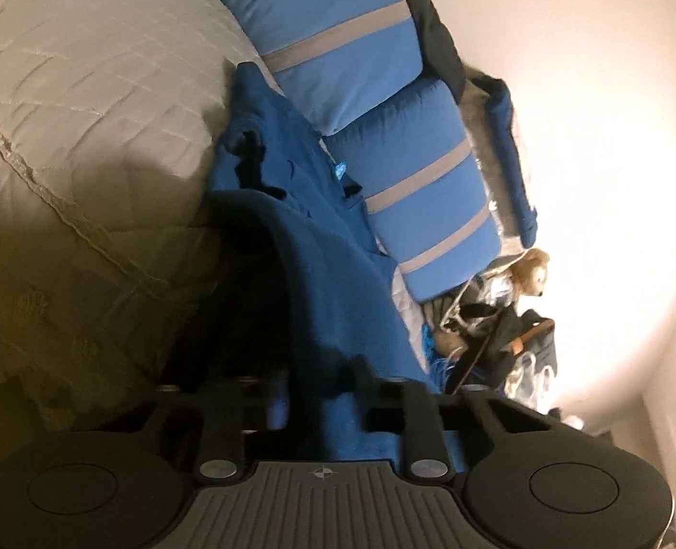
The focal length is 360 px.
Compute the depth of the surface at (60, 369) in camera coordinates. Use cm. 12.9 cm
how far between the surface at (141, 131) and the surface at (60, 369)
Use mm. 175 mm
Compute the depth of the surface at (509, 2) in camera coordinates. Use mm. 687 mm
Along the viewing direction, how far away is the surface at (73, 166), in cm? 15.8 cm
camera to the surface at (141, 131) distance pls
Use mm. 216 mm
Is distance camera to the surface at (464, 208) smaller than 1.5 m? yes
